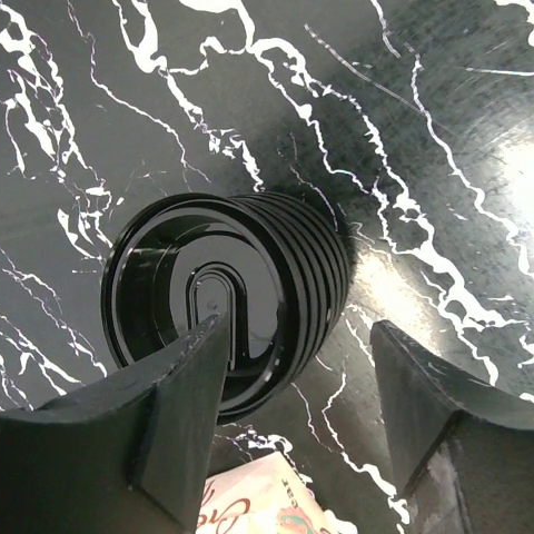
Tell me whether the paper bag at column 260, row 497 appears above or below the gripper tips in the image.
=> below
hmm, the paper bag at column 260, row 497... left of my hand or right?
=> left
